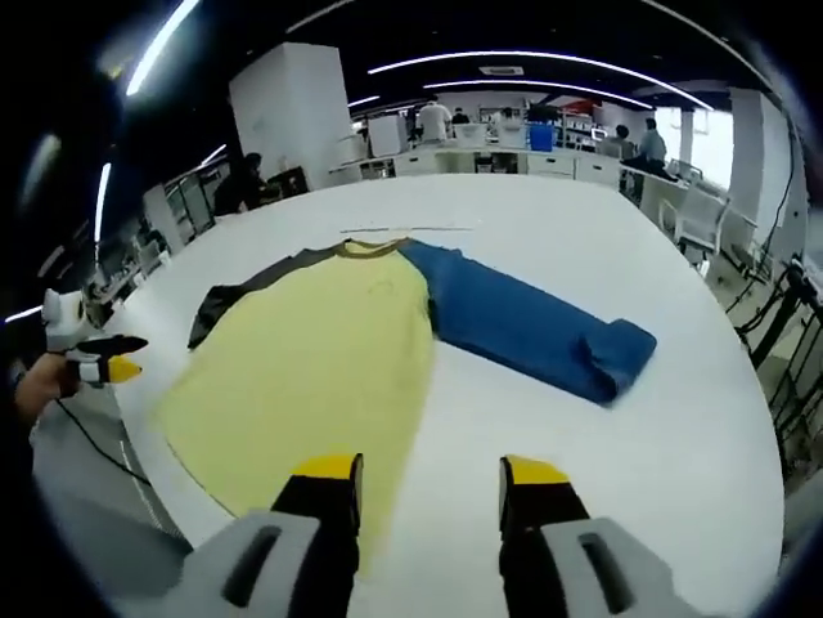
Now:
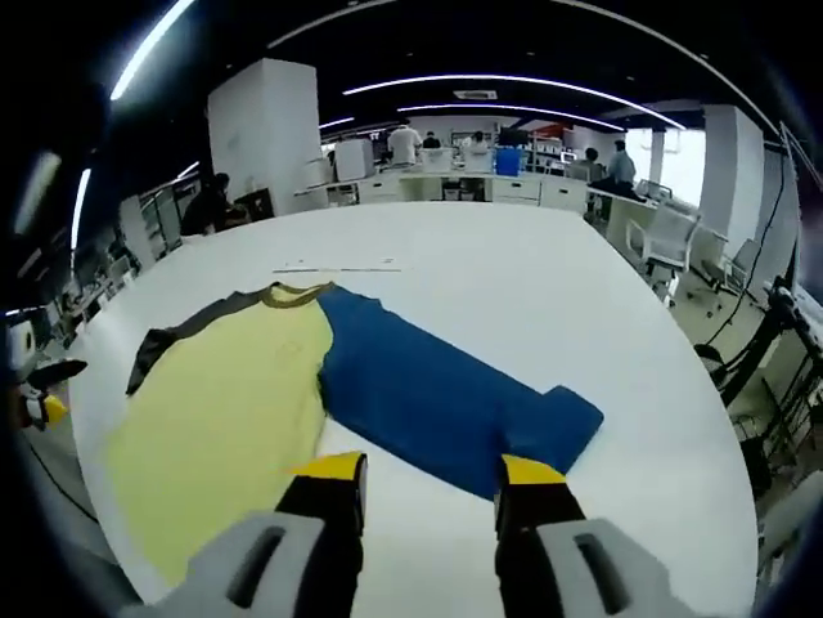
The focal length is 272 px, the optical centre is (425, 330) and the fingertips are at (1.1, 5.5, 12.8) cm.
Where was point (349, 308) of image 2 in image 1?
[433, 256]
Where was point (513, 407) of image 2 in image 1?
[588, 333]
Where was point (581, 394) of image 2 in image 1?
[638, 325]
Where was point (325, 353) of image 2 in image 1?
[426, 287]
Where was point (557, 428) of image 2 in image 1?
[623, 348]
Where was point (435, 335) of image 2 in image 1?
[517, 278]
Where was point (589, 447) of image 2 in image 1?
[647, 368]
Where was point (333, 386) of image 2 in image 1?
[441, 312]
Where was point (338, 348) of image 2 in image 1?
[438, 283]
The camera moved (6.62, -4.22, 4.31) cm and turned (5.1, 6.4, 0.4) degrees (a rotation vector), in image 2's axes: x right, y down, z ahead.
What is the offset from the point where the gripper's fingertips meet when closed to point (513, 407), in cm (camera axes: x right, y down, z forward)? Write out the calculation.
Match in image 1: (588, 333)
Lens distortion: too large to triangulate
Estimated depth ≈ 21.1 cm
Right of the camera ≈ 7.3 cm
Down from the camera ≈ 6.4 cm
Offset = (right, down, depth) - fingertips = (7.3, 6.4, 21.1) - (1.1, 5.5, 12.8) = (6.2, 0.9, 8.3) cm
Between the fingers? no
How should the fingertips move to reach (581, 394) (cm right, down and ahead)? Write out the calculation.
Match in image 1: (638, 325)
Lens distortion: too large to triangulate
Estimated depth ≈ 21.5 cm
Right of the camera ≈ 14.4 cm
Down from the camera ≈ 5.9 cm
Offset = (right, down, depth) - fingertips = (14.4, 5.9, 21.5) - (1.1, 5.5, 12.8) = (13.3, 0.4, 8.7) cm
Between the fingers? no
